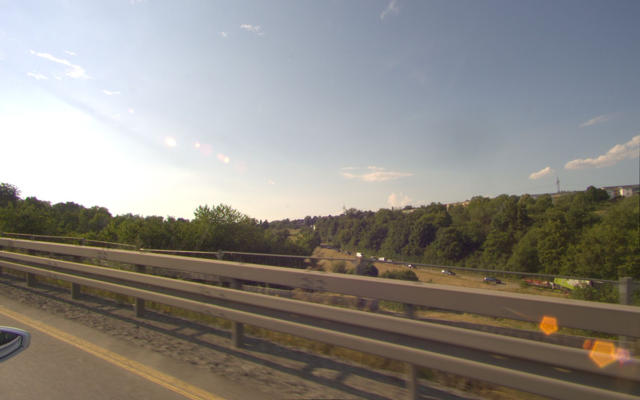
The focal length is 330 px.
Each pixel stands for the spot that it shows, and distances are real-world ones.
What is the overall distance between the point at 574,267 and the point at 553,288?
7.43 meters

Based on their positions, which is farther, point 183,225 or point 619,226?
point 619,226

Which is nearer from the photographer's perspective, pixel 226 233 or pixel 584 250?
pixel 226 233

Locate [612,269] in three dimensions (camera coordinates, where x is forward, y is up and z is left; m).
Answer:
(71.78, -13.35, -63.97)

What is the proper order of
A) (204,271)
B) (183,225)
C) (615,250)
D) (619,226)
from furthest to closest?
(619,226) > (615,250) > (183,225) > (204,271)

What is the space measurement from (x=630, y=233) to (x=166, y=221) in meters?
94.7

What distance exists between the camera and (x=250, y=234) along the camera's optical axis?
48.0 meters

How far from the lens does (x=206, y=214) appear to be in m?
43.7

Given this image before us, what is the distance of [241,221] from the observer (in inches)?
1849

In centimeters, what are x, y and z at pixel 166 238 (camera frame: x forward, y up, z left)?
(3545, -339, 1667)

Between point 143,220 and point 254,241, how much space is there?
12.9 meters

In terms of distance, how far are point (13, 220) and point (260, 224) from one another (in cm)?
2676

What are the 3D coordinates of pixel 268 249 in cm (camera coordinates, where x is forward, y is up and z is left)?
(4407, -567, 694)

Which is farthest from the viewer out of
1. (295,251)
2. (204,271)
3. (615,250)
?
(615,250)

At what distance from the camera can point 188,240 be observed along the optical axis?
133 feet

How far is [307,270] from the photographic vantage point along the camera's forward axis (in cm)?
4248

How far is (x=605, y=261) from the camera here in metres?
73.3

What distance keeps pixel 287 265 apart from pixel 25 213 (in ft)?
89.3

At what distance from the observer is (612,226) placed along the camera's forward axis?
76257 mm

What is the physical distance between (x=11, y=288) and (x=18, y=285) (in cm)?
37

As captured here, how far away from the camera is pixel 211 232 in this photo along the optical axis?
4022 centimetres

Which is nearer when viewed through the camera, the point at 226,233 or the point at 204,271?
the point at 204,271

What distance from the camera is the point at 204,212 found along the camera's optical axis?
150ft
